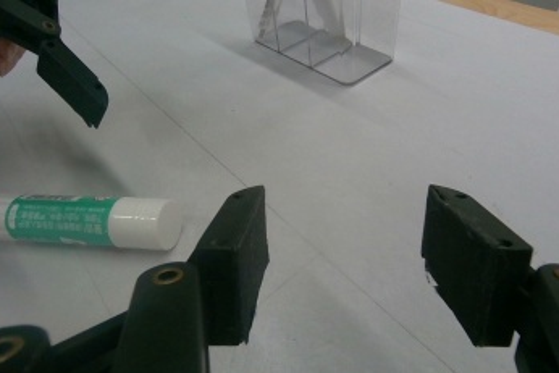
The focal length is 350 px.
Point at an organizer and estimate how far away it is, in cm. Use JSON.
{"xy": [328, 37], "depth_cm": 25.2}
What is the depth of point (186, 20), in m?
0.38
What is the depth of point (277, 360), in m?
0.14
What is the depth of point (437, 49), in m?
0.30
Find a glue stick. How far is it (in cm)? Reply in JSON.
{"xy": [81, 220], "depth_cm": 16.6}
